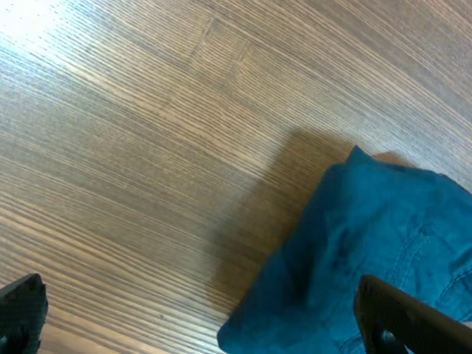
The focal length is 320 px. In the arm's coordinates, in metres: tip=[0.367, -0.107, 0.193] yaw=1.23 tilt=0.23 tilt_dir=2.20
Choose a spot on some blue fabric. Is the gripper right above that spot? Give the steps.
Blue fabric: at (393, 225)
Going straight down, the gripper lands at: (173, 155)
Offset right in the picture ≈ 0.185 m
Offset up in the picture ≈ -0.052 m
Picture right, in the arm's axes = (cos(yaw), sin(yaw)) = (cos(1.23), sin(1.23)) = (0.334, 0.942)
Picture up, in the arm's axes = (-sin(yaw), cos(yaw)) = (-0.942, 0.334)
Move = offset right × picture right + offset up × picture up = 0.185 × (0.334, 0.942) + (-0.052) × (-0.942, 0.334) = (0.111, 0.157) m
New position = tip + move = (0.367, -0.107) + (0.111, 0.157) = (0.478, 0.050) m
Distance to move = √(0.111² + 0.157²) = 0.192 m
Lined up (within 0.02 m)? 0.192 ≥ 0.02, so no
